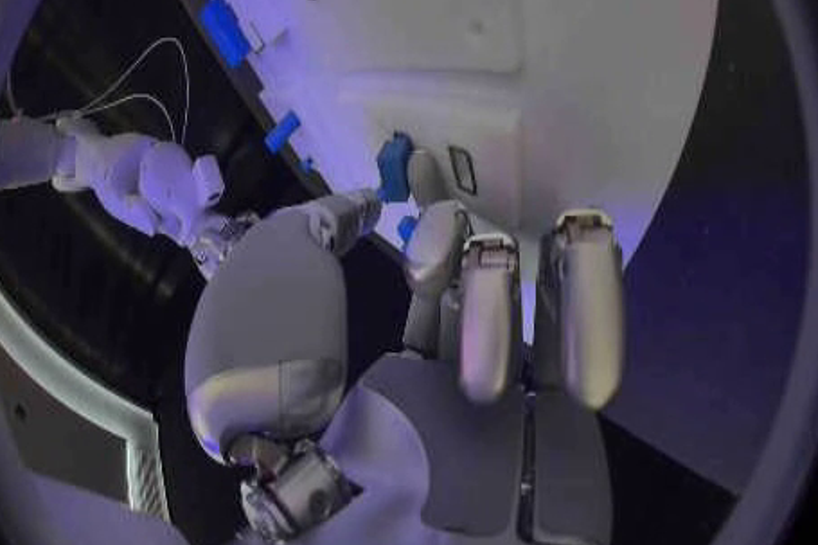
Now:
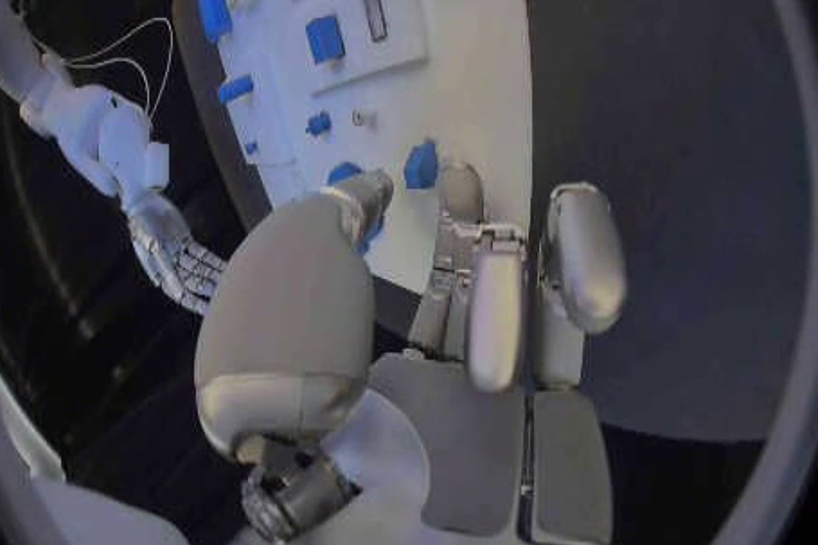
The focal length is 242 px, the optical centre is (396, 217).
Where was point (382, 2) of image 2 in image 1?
[474, 166]
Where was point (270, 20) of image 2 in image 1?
[308, 70]
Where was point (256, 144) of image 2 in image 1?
[312, 159]
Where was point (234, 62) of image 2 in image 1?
[268, 77]
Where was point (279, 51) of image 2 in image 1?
[329, 107]
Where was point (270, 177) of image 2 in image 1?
[329, 173]
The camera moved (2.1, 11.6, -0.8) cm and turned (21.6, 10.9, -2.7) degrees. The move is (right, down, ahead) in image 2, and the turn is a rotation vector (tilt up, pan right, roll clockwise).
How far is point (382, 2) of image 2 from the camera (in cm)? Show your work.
Same point in image 1: (474, 166)
Lens distortion: too large to triangulate
Estimated depth ≈ 11.2 cm
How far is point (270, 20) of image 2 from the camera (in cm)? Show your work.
Same point in image 1: (308, 70)
Lens distortion: too large to triangulate
Estimated depth ≈ 17.7 cm
